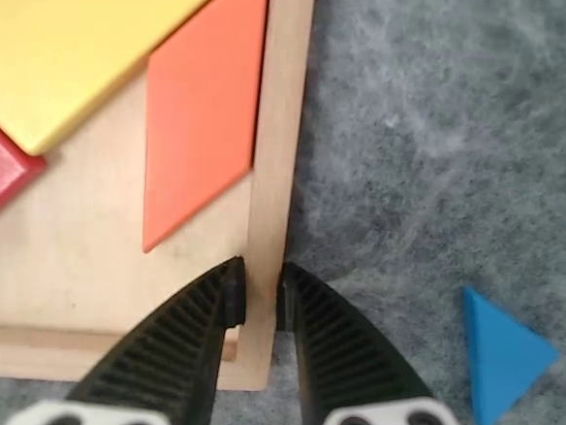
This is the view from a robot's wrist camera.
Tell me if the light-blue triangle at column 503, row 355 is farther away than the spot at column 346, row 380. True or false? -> true
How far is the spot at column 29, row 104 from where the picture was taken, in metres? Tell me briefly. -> Close to 0.104 m.
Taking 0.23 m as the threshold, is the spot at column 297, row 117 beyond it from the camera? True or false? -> false
